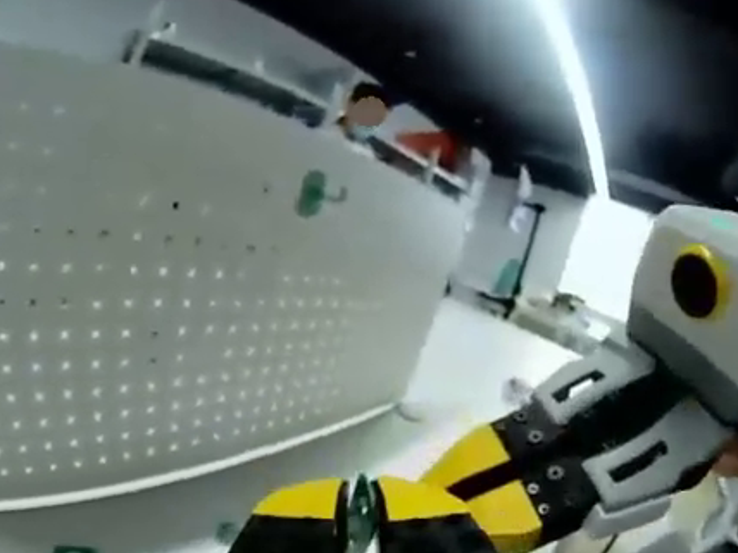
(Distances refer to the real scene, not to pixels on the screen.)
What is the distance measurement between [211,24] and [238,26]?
0.794 feet

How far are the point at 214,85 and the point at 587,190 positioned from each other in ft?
15.941

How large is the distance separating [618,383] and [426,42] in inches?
134.36

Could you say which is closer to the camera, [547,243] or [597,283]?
[597,283]

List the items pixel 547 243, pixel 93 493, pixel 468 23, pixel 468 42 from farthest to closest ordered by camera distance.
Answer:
pixel 547 243 > pixel 468 42 > pixel 468 23 > pixel 93 493

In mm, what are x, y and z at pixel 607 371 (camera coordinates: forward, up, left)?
(127, -38, -101)

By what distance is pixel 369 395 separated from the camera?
21.91 inches

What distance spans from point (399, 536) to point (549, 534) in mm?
58

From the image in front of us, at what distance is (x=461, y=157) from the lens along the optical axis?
4853mm

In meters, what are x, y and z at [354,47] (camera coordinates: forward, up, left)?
(3.012, 2.201, 0.118)

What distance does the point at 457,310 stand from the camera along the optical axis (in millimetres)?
1819

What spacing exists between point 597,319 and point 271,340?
199.20 inches

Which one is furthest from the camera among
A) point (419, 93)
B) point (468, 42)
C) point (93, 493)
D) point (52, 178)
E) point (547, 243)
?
point (547, 243)

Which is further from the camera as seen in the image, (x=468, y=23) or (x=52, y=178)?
(x=468, y=23)

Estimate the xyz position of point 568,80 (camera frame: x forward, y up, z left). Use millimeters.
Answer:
(2237, 1550, -1540)

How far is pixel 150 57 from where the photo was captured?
68.79 inches

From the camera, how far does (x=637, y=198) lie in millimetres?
4032

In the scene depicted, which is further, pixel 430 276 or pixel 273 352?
pixel 430 276

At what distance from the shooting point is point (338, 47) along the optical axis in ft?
9.881

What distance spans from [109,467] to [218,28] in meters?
3.057

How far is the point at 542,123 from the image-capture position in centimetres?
356.6

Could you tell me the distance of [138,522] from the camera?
23.1 cm

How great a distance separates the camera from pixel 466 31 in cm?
244.5
